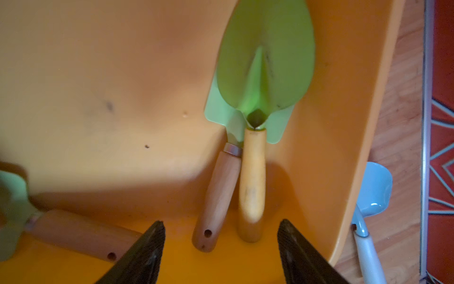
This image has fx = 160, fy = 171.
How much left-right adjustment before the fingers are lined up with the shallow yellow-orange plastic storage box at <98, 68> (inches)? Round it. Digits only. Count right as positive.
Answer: -4
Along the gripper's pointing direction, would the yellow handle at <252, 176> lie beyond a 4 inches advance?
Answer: No.
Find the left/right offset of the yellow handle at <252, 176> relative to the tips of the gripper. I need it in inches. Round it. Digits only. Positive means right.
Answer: +1
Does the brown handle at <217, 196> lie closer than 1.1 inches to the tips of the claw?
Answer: No.
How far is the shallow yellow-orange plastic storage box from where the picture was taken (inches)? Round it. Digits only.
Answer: 5
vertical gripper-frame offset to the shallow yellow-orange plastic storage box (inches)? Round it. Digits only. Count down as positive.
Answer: -3
